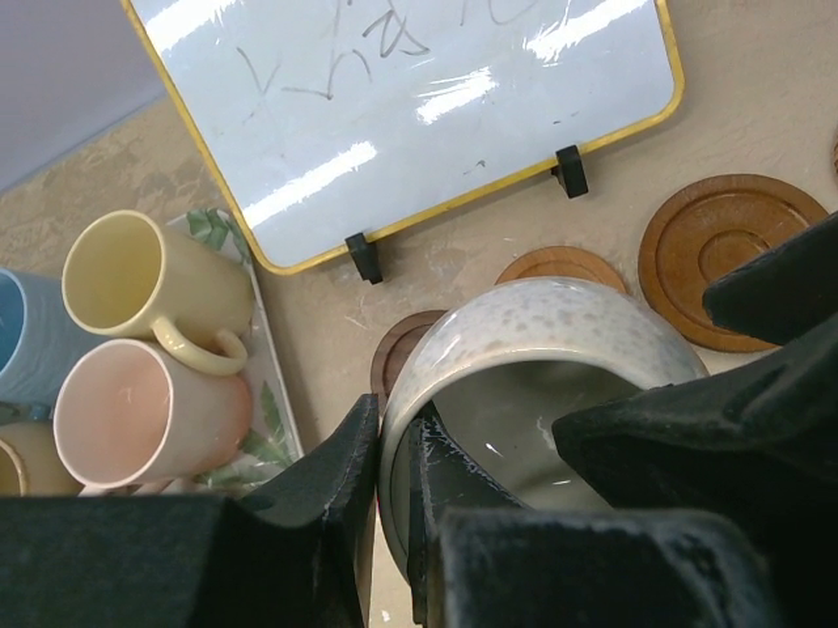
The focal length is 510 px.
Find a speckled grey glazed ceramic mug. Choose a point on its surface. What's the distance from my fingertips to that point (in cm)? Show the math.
Where the fingertips would meet: at (397, 404), depth ≈ 14.8 cm
Speckled grey glazed ceramic mug: at (540, 349), depth ≈ 10.6 cm
Forward = object depth - fingertip depth = 10.6 - 14.8 = -4.2 cm
Right of the fingertips ≈ 3.2 cm
Down from the fingertips ≈ -1.8 cm
Distance = sqrt(forward^2 + right^2 + down^2) = sqrt((-4.2)^2 + 3.2^2 + (-1.8)^2) = 5.6 cm
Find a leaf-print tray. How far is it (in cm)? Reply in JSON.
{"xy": [269, 450], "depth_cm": 36.7}
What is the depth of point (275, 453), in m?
0.365
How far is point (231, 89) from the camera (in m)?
0.322
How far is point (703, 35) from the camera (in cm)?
34.0
